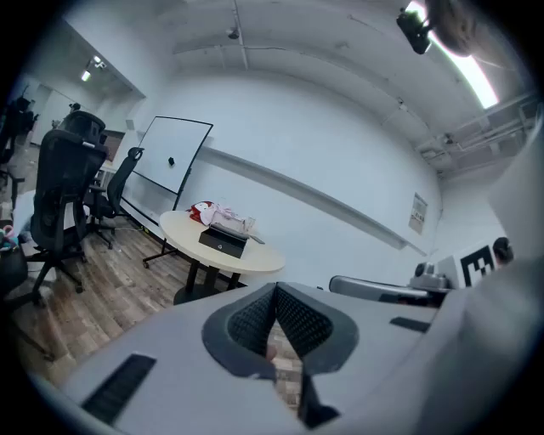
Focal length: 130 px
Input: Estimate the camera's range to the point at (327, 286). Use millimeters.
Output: 1381 mm.
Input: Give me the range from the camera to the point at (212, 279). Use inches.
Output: 28.6 in.
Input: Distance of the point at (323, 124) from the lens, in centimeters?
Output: 131.0 cm.
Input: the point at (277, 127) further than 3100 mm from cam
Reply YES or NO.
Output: NO.
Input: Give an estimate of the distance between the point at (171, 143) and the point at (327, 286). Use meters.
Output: 2.619 m.
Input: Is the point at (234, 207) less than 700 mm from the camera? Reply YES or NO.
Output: NO.
